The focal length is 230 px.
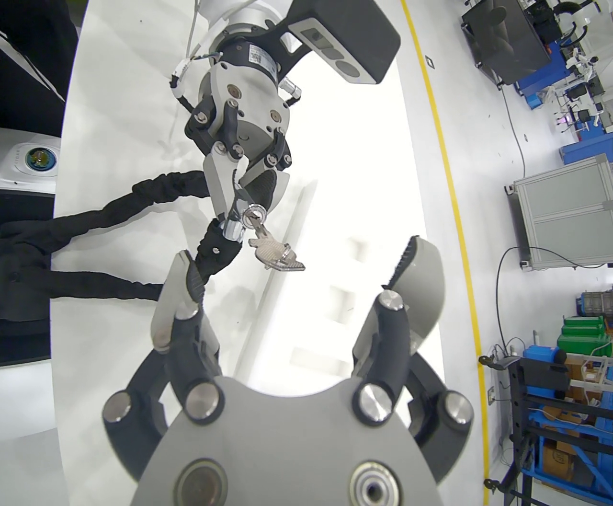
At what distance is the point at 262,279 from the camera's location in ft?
1.04

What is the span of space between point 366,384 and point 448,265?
1.89m

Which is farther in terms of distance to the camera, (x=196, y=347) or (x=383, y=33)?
(x=383, y=33)

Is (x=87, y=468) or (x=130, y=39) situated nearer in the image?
(x=87, y=468)

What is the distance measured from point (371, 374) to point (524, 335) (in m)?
3.19

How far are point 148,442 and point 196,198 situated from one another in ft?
0.90

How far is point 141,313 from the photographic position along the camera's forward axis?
0.25 meters

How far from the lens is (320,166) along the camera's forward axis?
15.30 inches

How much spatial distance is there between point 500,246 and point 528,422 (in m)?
1.51

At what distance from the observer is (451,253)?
164.8cm

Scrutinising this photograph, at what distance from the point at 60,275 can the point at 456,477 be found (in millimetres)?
2309

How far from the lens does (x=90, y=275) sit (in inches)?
8.83

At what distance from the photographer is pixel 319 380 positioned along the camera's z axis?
29.6cm

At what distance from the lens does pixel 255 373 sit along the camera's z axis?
25.5 cm

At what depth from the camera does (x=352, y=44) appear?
0.13m

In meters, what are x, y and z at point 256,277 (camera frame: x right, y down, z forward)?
(-0.058, 0.046, 0.313)

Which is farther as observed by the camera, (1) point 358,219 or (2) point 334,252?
(1) point 358,219

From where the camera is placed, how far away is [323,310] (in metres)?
0.33

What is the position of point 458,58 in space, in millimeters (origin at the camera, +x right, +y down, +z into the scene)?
(1849, -2125, 2410)

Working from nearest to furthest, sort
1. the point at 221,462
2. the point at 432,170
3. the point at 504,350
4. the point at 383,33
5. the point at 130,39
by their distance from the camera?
the point at 221,462, the point at 383,33, the point at 130,39, the point at 432,170, the point at 504,350

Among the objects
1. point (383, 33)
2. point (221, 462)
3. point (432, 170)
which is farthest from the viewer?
point (432, 170)

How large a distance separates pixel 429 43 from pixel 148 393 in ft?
10.49

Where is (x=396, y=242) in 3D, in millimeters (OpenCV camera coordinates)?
(171, -2, 397)
